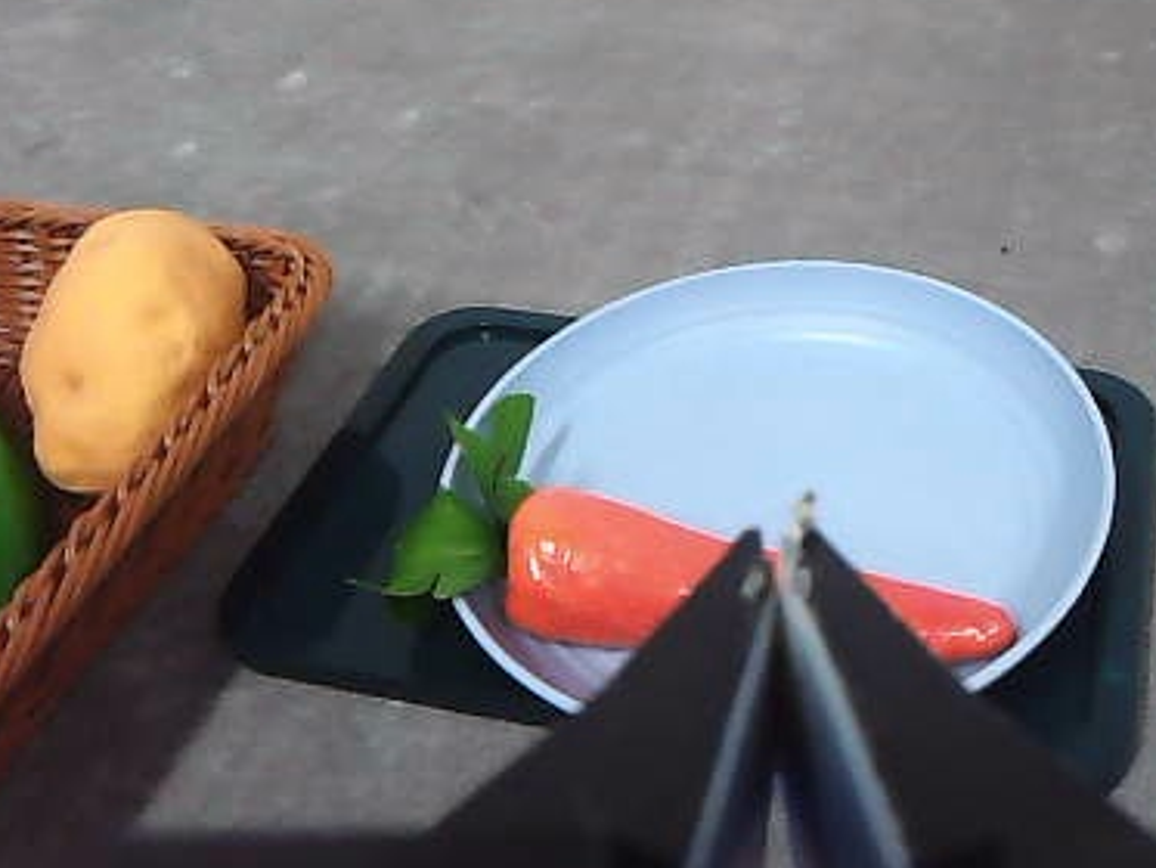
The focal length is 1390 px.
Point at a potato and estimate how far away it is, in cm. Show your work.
Location: (144, 302)
Opposite edges: (35, 443), (207, 227)
Span in pixels = sqrt((207 - 35)^2 + (443 - 227)^2) = 276 px
True span ≈ 8.3 cm
Distance = focal length * true span / span in pixels = 1390 * 8.3 / 276 = 41.8 cm
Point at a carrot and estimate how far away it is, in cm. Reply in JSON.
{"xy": [599, 565], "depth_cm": 37.1}
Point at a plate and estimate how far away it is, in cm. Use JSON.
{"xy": [714, 395], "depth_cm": 46.5}
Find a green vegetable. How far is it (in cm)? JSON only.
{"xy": [454, 540], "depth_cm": 38.9}
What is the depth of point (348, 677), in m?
0.40
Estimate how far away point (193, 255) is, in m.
0.44
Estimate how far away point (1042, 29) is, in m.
0.68
